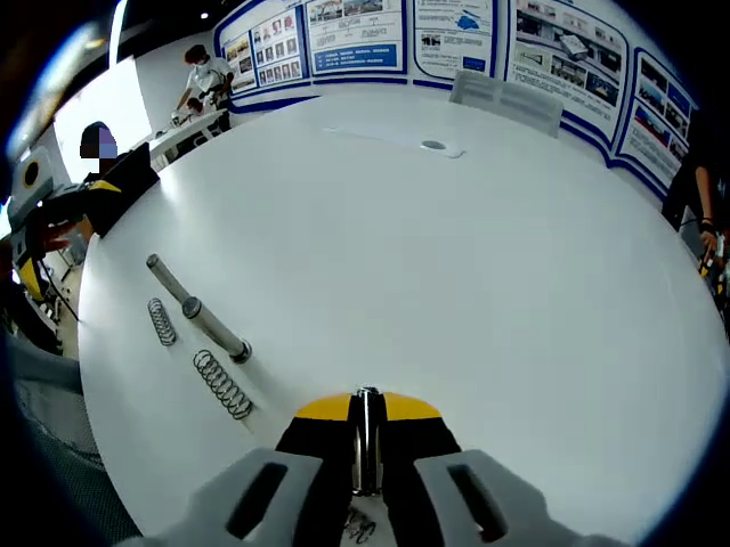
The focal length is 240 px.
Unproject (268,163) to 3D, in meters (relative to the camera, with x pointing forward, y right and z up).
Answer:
(0.323, -0.159, 0.188)

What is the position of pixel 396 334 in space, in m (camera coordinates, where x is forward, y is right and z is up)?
(0.145, 0.017, -0.032)

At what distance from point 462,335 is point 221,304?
6.92 inches

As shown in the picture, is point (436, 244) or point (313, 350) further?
point (436, 244)

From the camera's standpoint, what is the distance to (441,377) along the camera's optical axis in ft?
0.414

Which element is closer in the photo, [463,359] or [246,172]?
[463,359]

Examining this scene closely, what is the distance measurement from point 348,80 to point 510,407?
2.804 m

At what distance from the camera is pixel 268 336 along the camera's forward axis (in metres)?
0.146

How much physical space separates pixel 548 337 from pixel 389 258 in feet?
0.445

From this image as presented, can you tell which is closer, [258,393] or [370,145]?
[258,393]

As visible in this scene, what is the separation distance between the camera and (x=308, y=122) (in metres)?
0.479

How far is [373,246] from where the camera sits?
193mm

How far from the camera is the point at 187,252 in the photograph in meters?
0.206

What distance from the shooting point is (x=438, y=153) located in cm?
31.9

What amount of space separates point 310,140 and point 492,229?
34.9cm

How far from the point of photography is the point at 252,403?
117 millimetres

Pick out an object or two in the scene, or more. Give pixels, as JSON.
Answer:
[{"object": "metal pin", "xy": [365, 438]}]

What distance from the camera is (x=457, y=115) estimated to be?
52.4 cm
